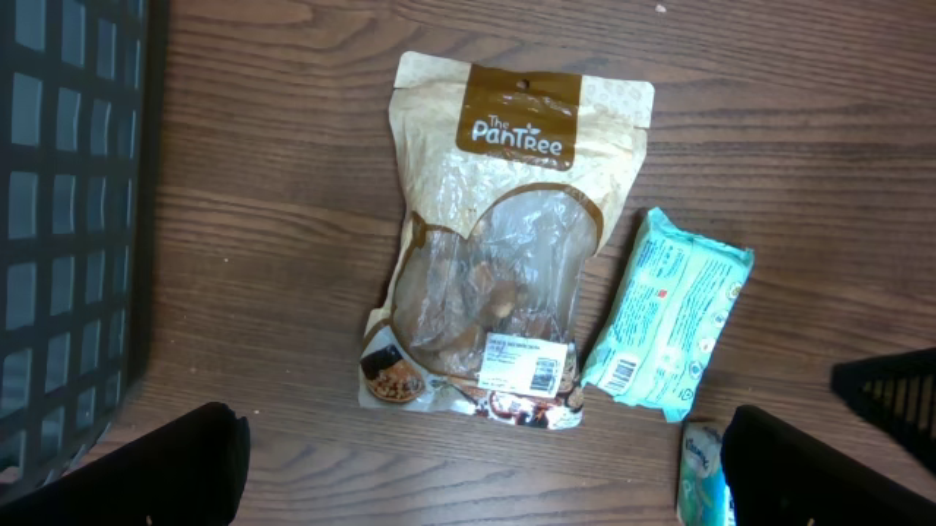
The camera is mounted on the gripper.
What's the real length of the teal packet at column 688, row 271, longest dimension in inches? It comes to about 4.7 inches.
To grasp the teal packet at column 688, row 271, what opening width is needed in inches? Around 2.8 inches across.
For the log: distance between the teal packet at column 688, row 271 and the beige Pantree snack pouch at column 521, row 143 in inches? It comes to 5.1 inches.
